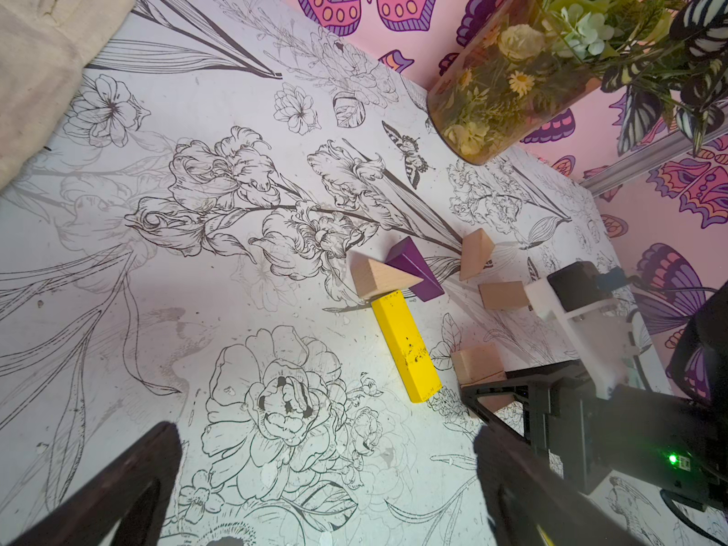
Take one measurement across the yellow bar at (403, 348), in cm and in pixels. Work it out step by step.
Real size: about 3.2 cm
Edge pixels: (391, 354), (422, 340)
Size in the image = sqrt((422 - 391)^2 + (354 - 340)^2) = 34 px
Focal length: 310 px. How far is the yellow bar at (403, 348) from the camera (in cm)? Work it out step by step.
Distance from the camera = focal length * real size / size in the image = 310 * 3.2 / 34 = 29.2 cm
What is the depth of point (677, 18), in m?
0.279
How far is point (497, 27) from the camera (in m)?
0.387
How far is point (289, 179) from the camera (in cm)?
29.3
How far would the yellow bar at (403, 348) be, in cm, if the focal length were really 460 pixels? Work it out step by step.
Distance from the camera = focal length * real size / size in the image = 460 * 3.2 / 34 = 43.3 cm
